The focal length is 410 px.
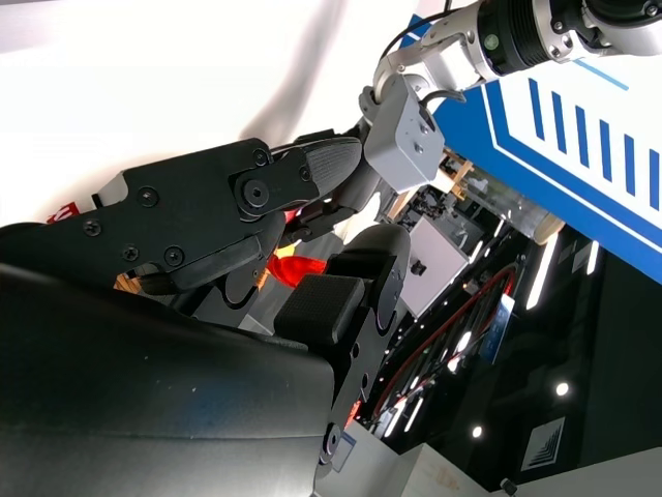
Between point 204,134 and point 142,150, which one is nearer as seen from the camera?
point 142,150

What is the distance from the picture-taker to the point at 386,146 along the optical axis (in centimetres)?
27.8

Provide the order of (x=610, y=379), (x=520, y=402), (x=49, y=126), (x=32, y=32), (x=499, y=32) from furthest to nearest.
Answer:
1. (x=520, y=402)
2. (x=610, y=379)
3. (x=499, y=32)
4. (x=49, y=126)
5. (x=32, y=32)

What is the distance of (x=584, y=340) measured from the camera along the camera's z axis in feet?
10.403

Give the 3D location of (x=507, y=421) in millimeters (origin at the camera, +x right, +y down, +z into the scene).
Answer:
(1405, 1381, 3281)

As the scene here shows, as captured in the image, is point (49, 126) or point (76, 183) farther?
point (76, 183)

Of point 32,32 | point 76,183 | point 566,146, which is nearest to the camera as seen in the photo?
point 32,32

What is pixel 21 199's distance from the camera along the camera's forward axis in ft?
0.754

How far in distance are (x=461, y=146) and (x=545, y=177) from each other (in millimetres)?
244

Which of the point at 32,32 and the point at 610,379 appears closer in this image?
the point at 32,32

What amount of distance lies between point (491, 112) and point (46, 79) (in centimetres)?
108.8

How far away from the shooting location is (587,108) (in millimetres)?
956

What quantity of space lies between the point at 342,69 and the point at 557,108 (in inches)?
28.56

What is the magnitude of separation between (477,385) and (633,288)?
1.640 meters

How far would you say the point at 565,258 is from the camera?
4.295 m

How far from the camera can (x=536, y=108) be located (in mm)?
1018

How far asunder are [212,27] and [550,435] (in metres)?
3.274

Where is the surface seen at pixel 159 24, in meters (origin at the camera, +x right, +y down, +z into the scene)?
(-0.102, -0.132, 0.235)

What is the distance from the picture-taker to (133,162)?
0.293m

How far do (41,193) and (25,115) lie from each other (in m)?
0.054

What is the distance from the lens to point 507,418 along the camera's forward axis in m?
3.311

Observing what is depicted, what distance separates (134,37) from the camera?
8.95 inches

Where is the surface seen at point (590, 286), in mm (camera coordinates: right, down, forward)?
(2275, 309, 3592)
